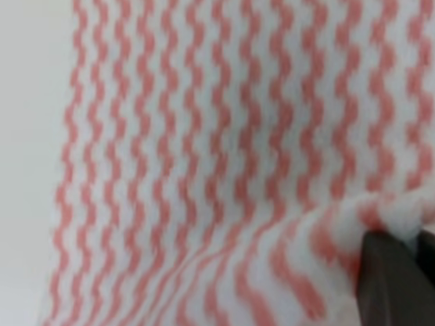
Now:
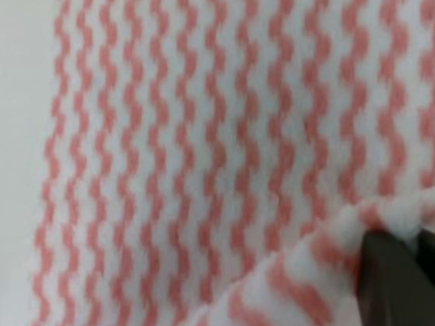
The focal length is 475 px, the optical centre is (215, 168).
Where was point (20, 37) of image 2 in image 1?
[41, 14]
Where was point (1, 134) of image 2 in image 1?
[24, 103]
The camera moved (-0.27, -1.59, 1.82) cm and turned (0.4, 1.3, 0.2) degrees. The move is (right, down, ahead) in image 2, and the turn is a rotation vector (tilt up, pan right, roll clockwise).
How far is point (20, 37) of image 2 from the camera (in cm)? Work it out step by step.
Match in image 1: (41, 14)
Lens distortion: small
Corrected for the turn = (41, 14) rotated by (-0.4, -1.3, -0.2) degrees = (29, 17)
Shift in y = 17 - 37 = -20 px
Pixels from centre = 17 - 168 = -151 px
Depth = (focal length × move down - pixels from centre × move ahead) / shift = (475 × (-1.59) - (-151) × 1.82) / (-20) = (-755.25 - (-274.82)) / (-20) = -480.43 / (-20) = 24.0 cm
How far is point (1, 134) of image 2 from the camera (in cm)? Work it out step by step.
Match in image 1: (24, 103)
Lens distortion: small
Corrected for the turn = (24, 103) rotated by (-0.4, -1.3, -0.2) degrees = (11, 106)
Shift in y = 106 - 134 = -28 px
Pixels from centre = 106 - 168 = -62 px
Depth = (focal length × move down - pixels from centre × move ahead) / shift = (475 × (-1.59) - (-62) × 1.82) / (-28) = (-755.25 - (-112.84)) / (-28) = -642.41 / (-28) = 22.9 cm
